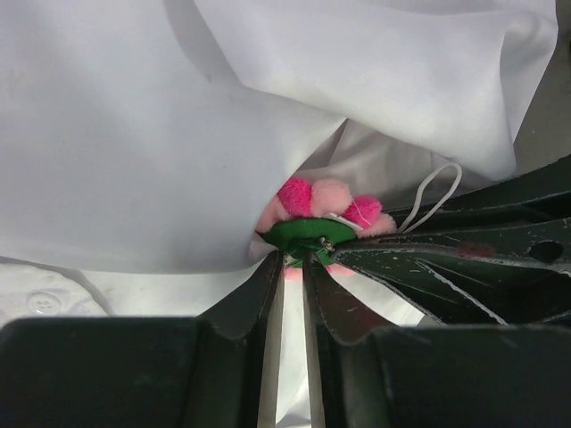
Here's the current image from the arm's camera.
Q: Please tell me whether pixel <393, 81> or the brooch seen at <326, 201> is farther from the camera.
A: The brooch seen at <326, 201>.
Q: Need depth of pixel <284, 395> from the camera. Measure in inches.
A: ~8.7in.
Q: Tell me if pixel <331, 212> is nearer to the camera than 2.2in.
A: No.
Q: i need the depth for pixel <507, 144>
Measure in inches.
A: ~5.4in.
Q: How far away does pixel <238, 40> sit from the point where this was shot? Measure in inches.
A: ~4.2in.
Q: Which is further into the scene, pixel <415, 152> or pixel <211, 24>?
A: Pixel <415, 152>.
